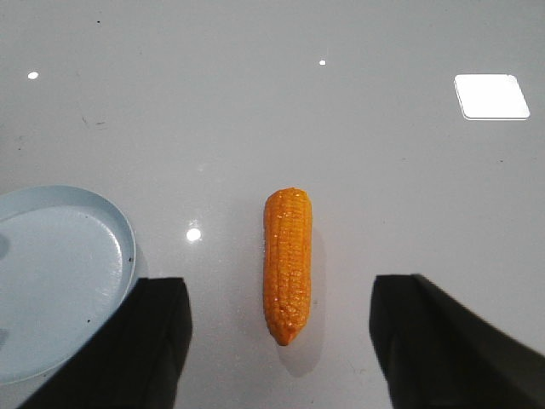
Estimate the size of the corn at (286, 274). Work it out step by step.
Real size ~ 13.2 cm
Edge pixels: (286, 344), (288, 188)
Apparent size = sqrt((288 - 286)**2 + (344 - 188)**2) = 156 px
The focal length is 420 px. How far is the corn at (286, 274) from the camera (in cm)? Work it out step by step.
Distance = focal length * real size / apparent size = 420 * 13.2 / 156 = 35.5 cm
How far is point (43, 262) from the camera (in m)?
0.40
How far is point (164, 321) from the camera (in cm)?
9.4
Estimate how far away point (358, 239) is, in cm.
39.3
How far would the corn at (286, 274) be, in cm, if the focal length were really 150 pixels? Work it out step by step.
Distance = focal length * real size / apparent size = 150 * 13.2 / 156 = 12.7 cm
